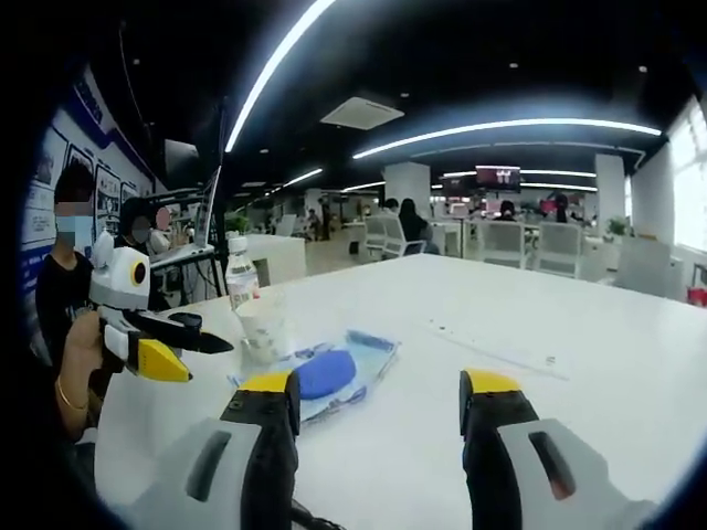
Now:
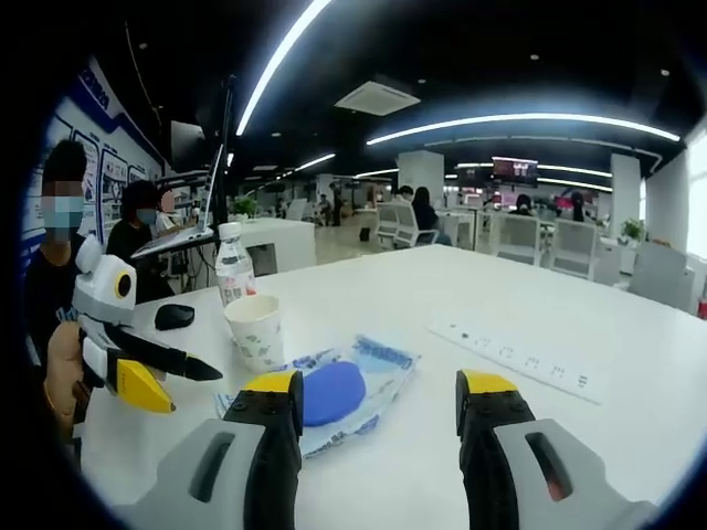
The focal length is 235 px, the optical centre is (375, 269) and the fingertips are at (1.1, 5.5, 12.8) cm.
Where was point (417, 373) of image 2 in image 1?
[400, 357]
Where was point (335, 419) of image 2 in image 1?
[330, 392]
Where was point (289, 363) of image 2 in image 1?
[292, 354]
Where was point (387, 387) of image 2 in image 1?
[374, 366]
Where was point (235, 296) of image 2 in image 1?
[243, 300]
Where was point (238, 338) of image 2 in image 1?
[247, 333]
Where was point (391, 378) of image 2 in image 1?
[377, 360]
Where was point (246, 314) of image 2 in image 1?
[257, 310]
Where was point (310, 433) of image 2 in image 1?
[309, 405]
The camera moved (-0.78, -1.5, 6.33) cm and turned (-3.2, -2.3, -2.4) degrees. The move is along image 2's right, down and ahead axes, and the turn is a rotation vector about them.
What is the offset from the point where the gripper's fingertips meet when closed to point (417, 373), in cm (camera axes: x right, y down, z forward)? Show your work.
In image 1: (400, 357)
Lens distortion: too large to triangulate
Depth by eye ≈ 26.3 cm
Right of the camera ≈ 5.2 cm
Down from the camera ≈ 12.6 cm
From the fingertips = (right, down, depth) − fingertips = (5.2, 12.6, 26.3) − (1.1, 5.5, 12.8) = (4.1, 7.1, 13.5) cm
Is that point where the fingertips would close? no
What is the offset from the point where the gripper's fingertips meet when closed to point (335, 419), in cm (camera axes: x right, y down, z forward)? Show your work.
In image 1: (330, 392)
Lens distortion: too large to triangulate
Depth by eye ≈ 17.9 cm
Right of the camera ≈ -3.6 cm
Down from the camera ≈ 13.6 cm
From the fingertips = (right, down, depth) − fingertips = (-3.6, 13.6, 17.9) − (1.1, 5.5, 12.8) = (-4.7, 8.1, 5.1) cm
Is that point where the fingertips would close? no
